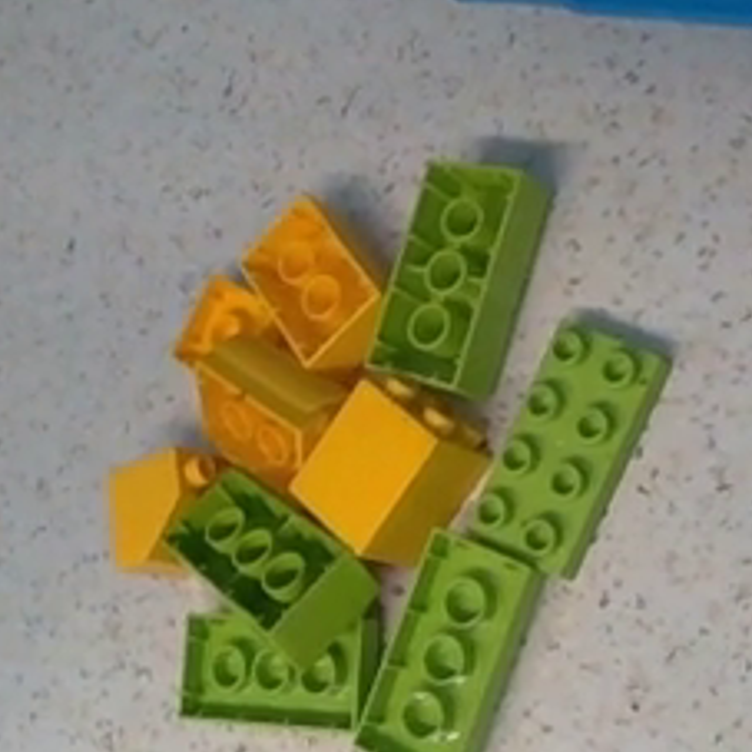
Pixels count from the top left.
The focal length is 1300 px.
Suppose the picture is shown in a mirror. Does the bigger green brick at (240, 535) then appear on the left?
No.

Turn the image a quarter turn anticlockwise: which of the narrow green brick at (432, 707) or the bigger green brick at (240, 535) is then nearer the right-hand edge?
The narrow green brick.

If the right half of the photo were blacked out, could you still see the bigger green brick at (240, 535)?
Yes.

